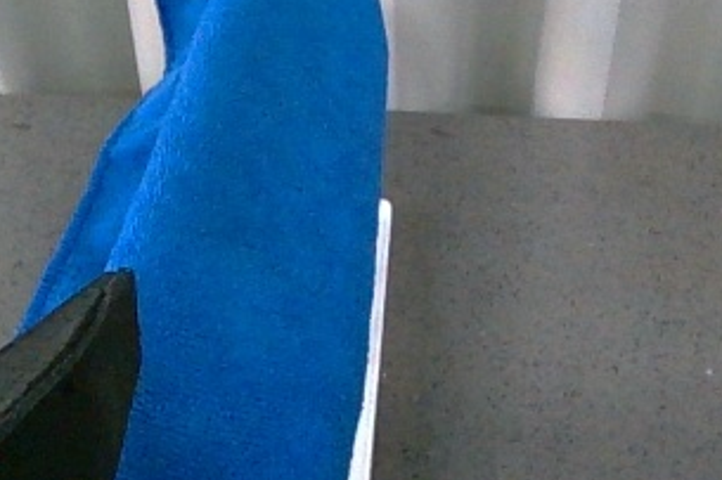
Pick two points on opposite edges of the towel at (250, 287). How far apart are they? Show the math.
Real size ≈ 11.3 cm
Opposite edges: (45, 272), (383, 298)
Apparent size = √((383 - 45)² + (298 - 272)²) = 339 px
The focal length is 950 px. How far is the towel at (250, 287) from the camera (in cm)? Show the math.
Distance = focal length · real size / apparent size = 950 · 11.3 / 339 = 31.7 cm
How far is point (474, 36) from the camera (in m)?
0.680
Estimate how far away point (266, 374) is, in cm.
27.4
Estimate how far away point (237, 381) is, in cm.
26.6
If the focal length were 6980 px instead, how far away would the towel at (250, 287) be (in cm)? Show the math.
Distance = focal length · real size / apparent size = 6980 · 11.3 / 339 = 232.7 cm
